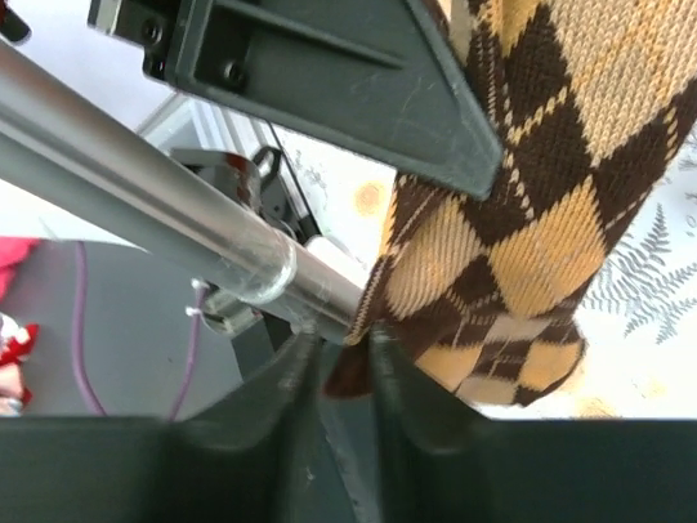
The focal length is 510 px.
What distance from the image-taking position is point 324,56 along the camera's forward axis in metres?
0.126

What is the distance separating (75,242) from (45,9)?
0.279 metres

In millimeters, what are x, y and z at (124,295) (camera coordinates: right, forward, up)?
(-259, 582, -40)

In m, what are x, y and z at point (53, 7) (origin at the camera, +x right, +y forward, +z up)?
(-0.318, 0.543, 0.274)

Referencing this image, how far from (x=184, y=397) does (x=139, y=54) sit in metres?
0.418

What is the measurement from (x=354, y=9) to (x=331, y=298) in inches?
3.36

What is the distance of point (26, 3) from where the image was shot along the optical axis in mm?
529

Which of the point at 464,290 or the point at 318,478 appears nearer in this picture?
the point at 464,290

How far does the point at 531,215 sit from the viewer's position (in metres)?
0.117

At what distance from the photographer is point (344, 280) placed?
0.178 metres

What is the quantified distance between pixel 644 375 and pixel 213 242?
30.1 cm

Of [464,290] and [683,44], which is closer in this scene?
[683,44]

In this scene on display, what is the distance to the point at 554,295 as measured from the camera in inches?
5.47

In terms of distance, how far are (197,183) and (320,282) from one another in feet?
0.179

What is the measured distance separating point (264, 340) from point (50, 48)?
1.392 ft

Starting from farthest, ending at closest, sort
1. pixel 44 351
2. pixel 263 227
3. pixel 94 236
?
pixel 44 351
pixel 94 236
pixel 263 227

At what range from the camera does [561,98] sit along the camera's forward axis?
0.103 metres

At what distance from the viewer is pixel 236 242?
0.430 ft

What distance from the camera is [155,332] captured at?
1.763 ft

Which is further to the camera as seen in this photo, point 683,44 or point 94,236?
point 94,236

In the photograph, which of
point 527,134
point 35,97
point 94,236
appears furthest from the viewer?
point 94,236

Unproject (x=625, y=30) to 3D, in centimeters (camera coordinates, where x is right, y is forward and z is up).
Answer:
(5.1, 9.2, 4.2)

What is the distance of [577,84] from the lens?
10.0 cm
